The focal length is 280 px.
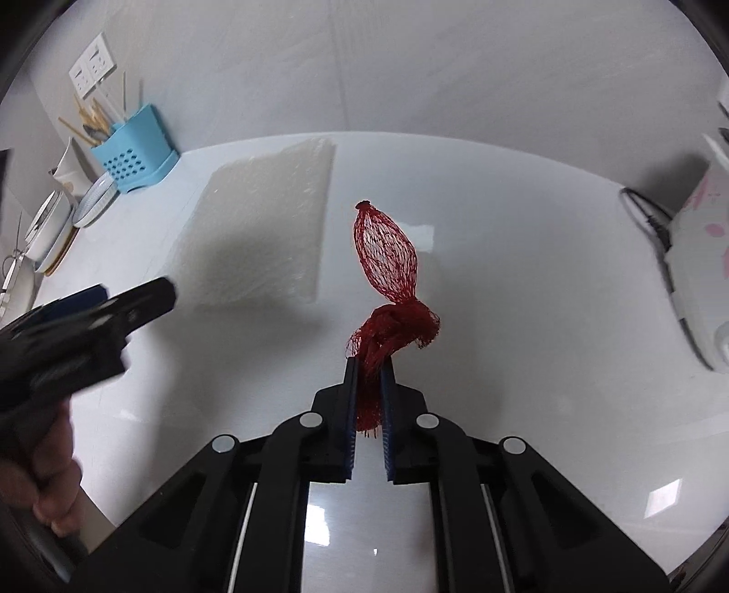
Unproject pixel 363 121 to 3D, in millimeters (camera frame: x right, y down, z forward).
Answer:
(-10, -226, 310)

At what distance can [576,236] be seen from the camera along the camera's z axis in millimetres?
231

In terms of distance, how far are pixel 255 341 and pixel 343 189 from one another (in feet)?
0.57

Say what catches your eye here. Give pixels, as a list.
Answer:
- red mesh net bag (387,260)

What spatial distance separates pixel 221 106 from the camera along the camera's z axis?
11.63 inches

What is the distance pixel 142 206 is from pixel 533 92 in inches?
22.46

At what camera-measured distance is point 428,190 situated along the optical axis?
0.872 feet

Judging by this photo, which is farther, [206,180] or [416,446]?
[206,180]

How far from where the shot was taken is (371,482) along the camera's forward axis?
0.15 metres

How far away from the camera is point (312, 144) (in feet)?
1.05

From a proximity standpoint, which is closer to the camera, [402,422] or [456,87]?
[402,422]

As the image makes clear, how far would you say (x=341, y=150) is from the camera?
0.31 meters

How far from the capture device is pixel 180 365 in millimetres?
200

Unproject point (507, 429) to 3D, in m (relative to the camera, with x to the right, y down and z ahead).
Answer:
(0.094, 0.091, 0.162)

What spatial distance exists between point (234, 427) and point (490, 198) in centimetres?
31.0

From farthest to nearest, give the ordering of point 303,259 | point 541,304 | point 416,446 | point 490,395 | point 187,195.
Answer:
point 187,195 > point 303,259 > point 541,304 > point 490,395 > point 416,446

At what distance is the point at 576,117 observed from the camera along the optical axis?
0.22m

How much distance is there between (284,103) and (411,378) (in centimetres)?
36.0
